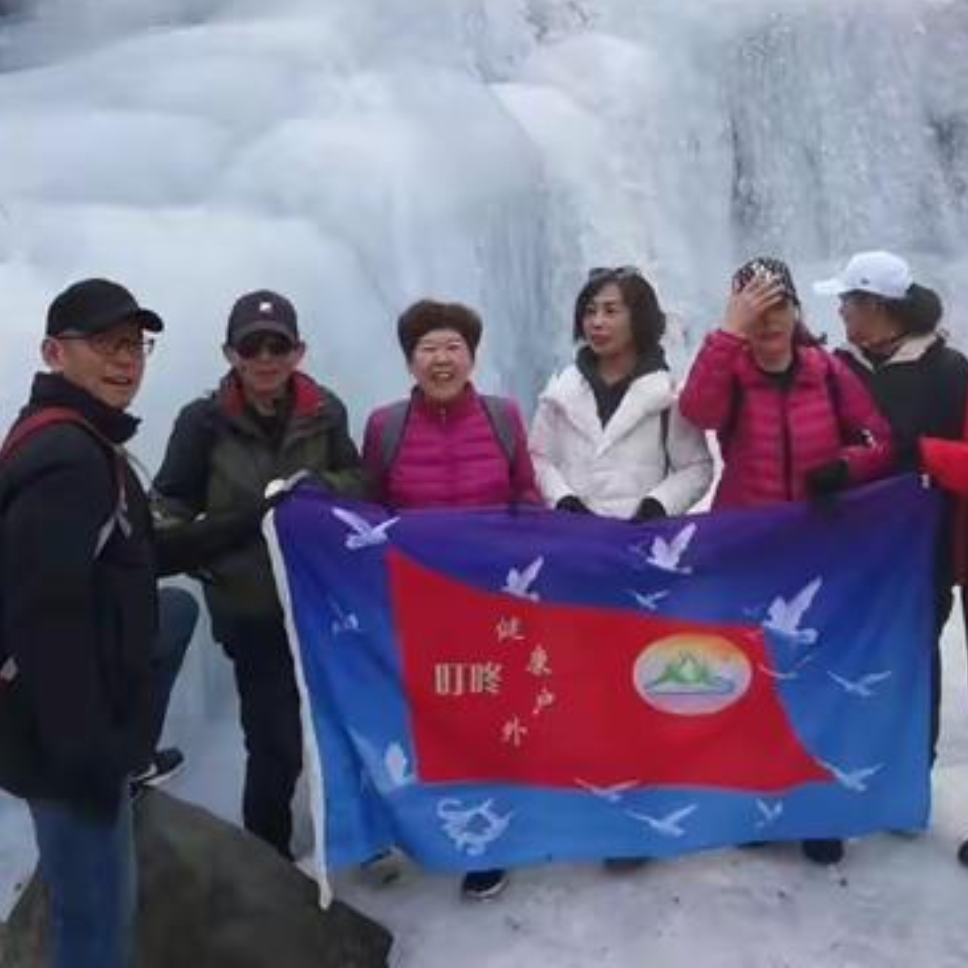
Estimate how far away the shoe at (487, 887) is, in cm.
322.7
